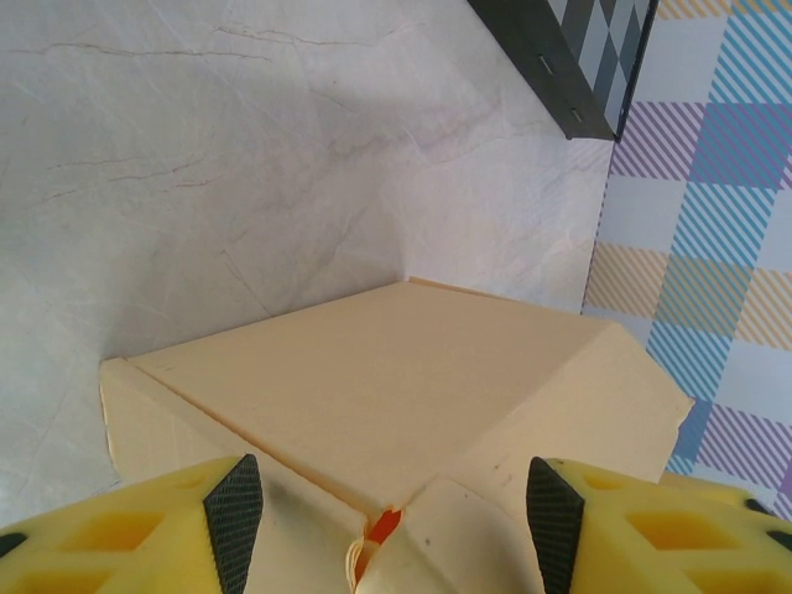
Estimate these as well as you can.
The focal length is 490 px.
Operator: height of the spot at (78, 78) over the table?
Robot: Around 0.0 inches.
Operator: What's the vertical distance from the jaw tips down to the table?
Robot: Around 3.8 inches.
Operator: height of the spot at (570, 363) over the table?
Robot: Around 4.1 inches.
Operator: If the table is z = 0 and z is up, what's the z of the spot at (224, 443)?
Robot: Around 2.3 inches.
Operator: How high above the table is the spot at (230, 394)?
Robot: Around 1.7 inches.
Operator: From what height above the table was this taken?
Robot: Around 5.4 inches.
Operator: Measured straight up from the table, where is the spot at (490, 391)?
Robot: Around 3.7 inches.
